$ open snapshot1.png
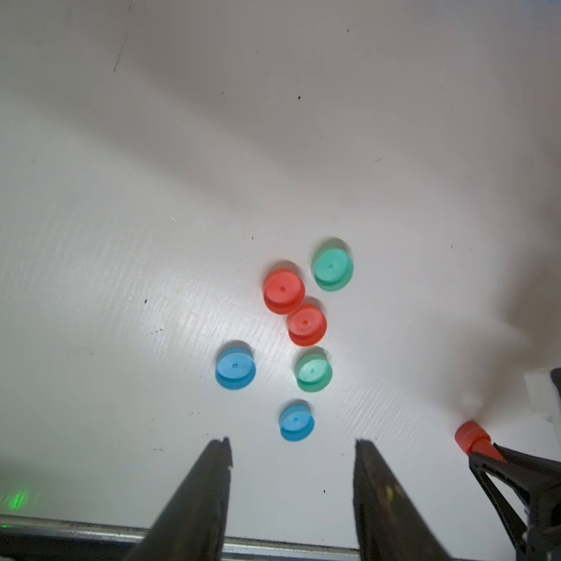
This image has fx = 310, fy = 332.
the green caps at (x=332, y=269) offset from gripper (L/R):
right by 2.6 cm
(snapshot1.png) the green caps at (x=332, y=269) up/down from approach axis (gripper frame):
up by 0.4 cm
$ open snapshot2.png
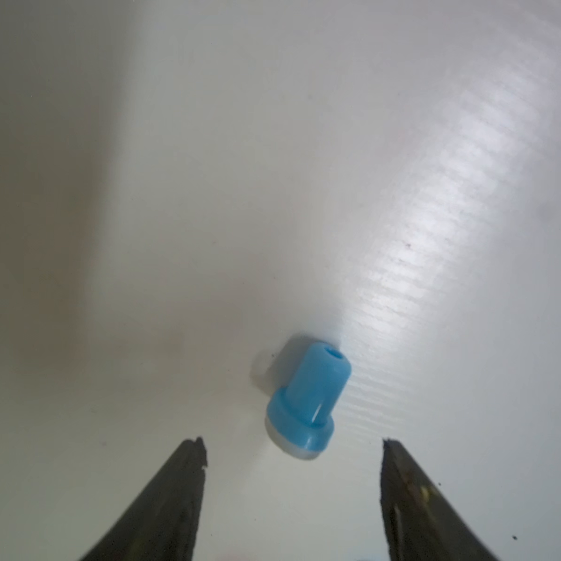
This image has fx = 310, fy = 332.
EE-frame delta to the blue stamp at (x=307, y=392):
right by 0.6 cm, up by 0.5 cm and forward by 2.0 cm
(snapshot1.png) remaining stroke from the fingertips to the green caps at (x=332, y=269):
12.0 cm
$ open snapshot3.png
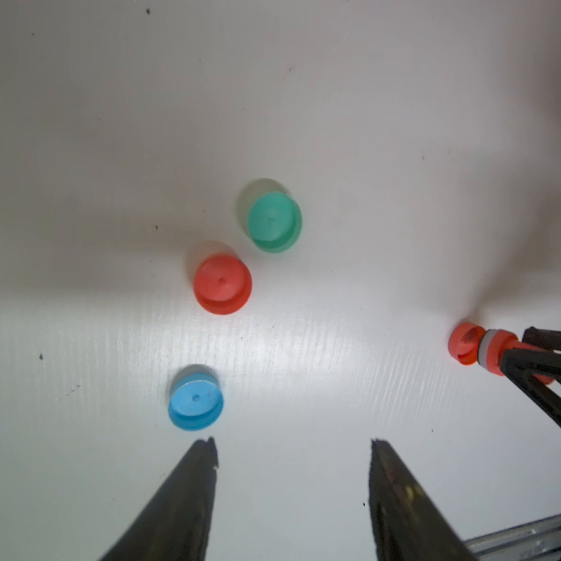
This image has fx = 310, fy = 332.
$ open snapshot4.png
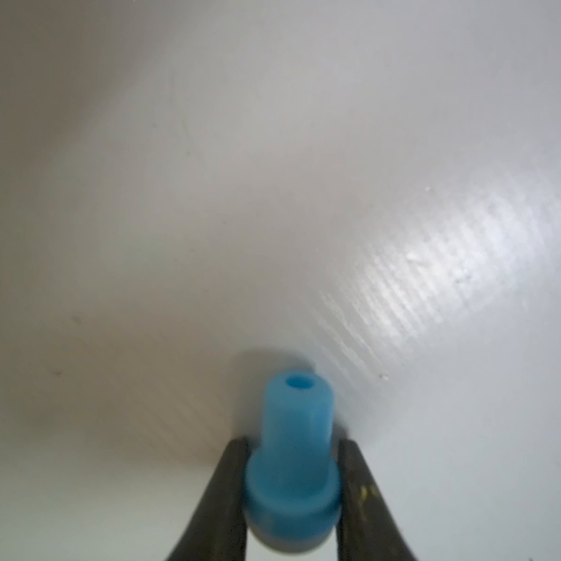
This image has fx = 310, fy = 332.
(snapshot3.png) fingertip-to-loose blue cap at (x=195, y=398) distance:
7.9 cm
